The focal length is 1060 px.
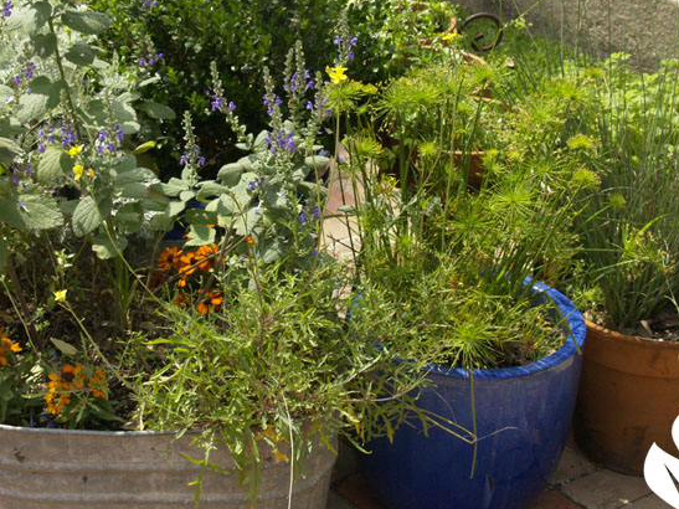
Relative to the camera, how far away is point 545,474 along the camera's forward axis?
2.74m

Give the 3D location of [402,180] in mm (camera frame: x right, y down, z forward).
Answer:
(162, -190, 2717)

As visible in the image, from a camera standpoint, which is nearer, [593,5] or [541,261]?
[541,261]

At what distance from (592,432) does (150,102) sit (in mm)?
1549

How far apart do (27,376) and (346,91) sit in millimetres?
1018

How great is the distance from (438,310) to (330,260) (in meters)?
0.28

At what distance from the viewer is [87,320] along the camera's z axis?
8.93 ft

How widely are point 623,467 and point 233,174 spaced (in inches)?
55.5

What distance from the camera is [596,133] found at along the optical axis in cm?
305

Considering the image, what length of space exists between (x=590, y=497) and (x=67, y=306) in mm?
1519

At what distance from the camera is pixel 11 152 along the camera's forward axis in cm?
239

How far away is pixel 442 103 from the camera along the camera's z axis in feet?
8.73

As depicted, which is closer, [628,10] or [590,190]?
[590,190]

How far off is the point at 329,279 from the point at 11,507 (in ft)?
2.88

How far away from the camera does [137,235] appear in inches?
112

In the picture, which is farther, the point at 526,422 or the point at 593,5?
the point at 593,5

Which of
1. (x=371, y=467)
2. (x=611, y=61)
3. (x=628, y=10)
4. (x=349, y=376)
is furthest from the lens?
(x=628, y=10)

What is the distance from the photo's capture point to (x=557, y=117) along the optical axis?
2738 millimetres

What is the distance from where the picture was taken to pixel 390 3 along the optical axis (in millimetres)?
3979

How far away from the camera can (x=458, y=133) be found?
2.76 meters

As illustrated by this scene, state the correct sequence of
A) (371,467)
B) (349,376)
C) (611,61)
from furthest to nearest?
(611,61) > (371,467) > (349,376)

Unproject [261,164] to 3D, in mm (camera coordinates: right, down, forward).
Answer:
(-185, -213, 2489)

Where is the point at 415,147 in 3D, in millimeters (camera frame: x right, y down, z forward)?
(227, -323, 3185)
